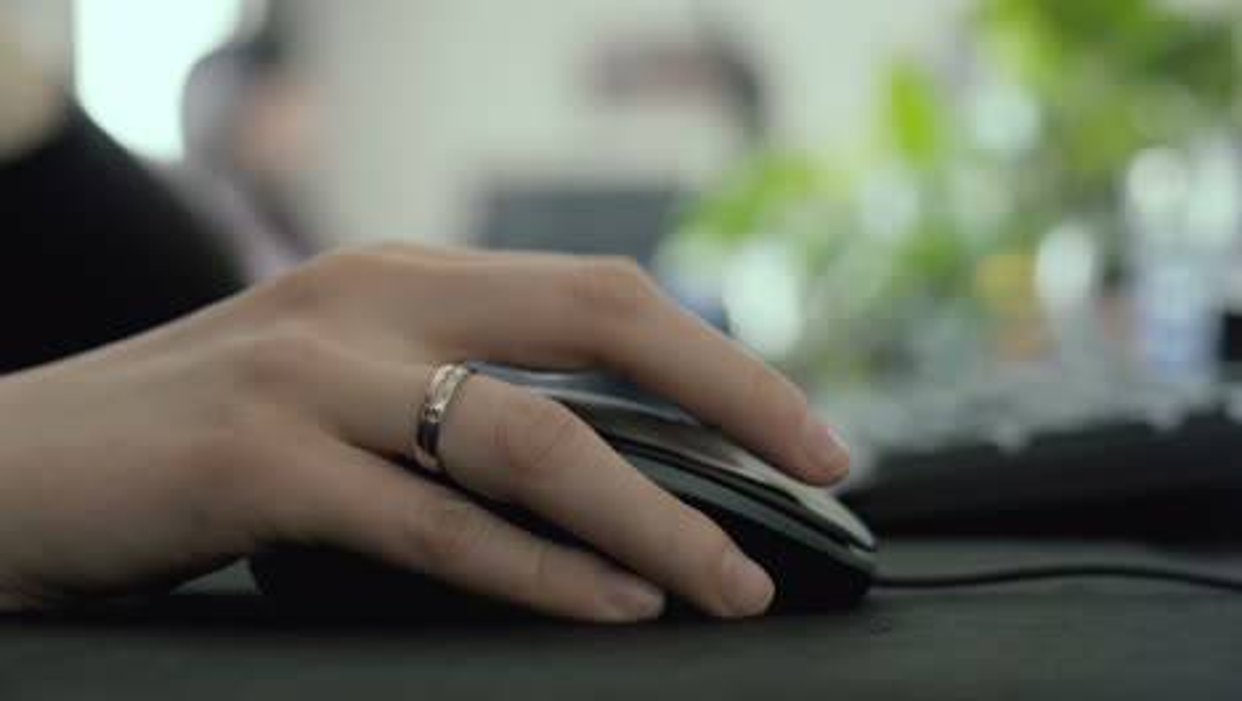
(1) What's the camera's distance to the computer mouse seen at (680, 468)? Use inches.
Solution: Roughly 16.3 inches.
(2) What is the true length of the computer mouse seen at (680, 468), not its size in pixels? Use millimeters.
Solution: Roughly 111 millimeters.
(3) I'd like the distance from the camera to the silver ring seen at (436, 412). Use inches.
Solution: Roughly 16.0 inches.
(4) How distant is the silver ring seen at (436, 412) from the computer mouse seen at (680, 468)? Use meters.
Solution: Roughly 0.045 meters.
